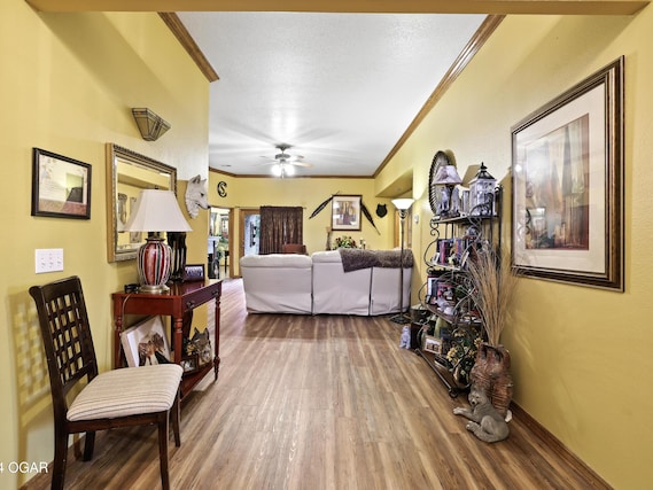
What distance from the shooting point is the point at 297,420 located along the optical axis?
2115 millimetres

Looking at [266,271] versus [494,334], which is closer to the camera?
[494,334]

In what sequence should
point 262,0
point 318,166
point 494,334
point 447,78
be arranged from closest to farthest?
point 262,0, point 494,334, point 447,78, point 318,166

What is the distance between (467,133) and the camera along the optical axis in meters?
2.93

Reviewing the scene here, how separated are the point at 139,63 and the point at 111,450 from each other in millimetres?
2368

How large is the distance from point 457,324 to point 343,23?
2.43 meters

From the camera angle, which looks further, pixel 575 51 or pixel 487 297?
pixel 487 297

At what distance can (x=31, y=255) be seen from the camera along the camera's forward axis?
148cm

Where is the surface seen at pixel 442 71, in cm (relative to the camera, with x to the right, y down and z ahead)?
(115, -172, 324)

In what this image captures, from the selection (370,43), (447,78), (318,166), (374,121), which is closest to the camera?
(370,43)

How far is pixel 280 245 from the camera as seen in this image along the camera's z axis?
8.64 meters

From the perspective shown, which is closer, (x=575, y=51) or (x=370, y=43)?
(x=575, y=51)

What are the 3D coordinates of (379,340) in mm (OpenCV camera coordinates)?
(613, 1102, 3787)

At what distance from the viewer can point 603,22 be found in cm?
153

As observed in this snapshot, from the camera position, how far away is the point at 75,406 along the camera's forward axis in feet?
4.60

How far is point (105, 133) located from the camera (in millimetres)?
1920

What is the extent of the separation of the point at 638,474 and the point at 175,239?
288 cm

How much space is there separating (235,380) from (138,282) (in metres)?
1.10

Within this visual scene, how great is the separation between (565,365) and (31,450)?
8.68 ft

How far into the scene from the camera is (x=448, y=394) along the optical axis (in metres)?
2.46

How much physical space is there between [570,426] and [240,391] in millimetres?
2102

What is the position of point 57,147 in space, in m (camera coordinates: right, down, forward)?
(-1.30, -0.47, 1.60)

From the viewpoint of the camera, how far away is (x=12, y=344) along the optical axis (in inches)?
55.3
